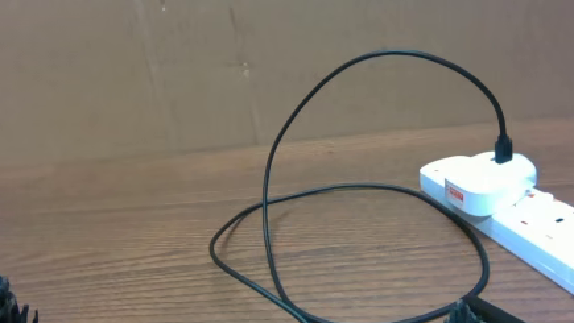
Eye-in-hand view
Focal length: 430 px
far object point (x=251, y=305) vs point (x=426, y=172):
point (x=426, y=172)
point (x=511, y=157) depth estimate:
386 mm
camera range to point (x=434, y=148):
558 mm
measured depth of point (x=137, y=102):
665 mm
